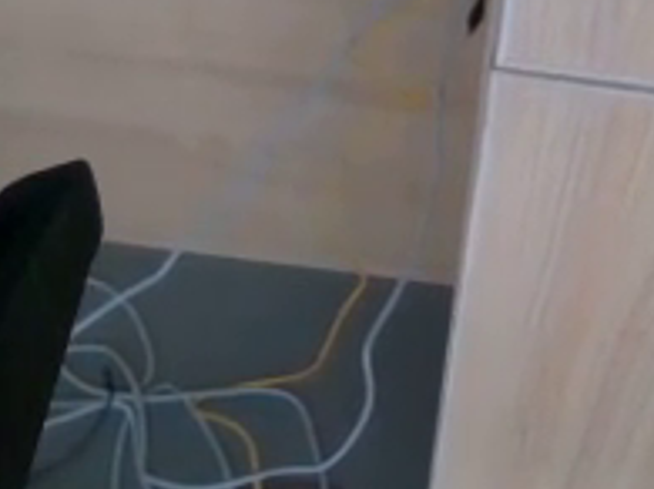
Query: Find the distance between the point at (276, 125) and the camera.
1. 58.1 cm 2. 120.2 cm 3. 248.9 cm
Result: 2. 120.2 cm
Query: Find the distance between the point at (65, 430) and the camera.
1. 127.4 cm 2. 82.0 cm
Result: 1. 127.4 cm
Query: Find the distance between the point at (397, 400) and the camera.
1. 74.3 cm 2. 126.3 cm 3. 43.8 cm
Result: 2. 126.3 cm
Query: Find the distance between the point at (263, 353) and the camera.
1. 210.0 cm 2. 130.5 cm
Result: 2. 130.5 cm
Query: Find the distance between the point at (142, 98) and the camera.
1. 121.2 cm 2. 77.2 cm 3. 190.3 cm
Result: 1. 121.2 cm
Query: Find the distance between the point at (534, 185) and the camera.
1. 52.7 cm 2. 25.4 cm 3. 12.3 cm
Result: 1. 52.7 cm
